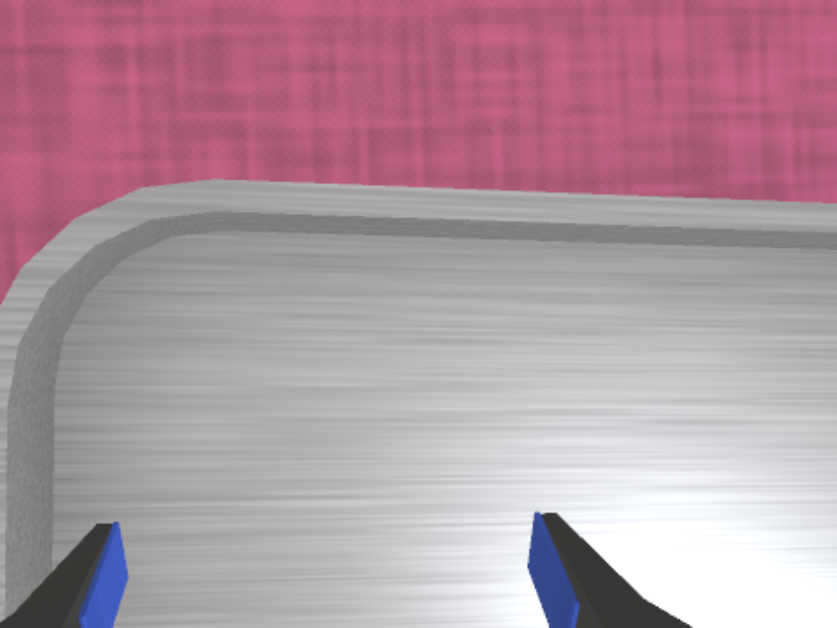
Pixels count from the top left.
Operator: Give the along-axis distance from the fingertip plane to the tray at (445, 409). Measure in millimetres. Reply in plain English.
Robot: Around 78 millimeters forward.
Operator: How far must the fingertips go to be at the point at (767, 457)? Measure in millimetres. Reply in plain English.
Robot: approx 167 millimeters
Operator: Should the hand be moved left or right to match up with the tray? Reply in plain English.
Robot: Right, no doubt.
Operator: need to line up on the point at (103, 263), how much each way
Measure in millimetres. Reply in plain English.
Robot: The move is 57 millimeters left and 31 millimeters up.
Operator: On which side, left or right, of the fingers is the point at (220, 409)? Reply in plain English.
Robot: Left, as far as I can tell.
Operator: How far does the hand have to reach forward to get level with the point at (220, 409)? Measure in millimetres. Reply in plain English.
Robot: Around 73 millimeters to go.
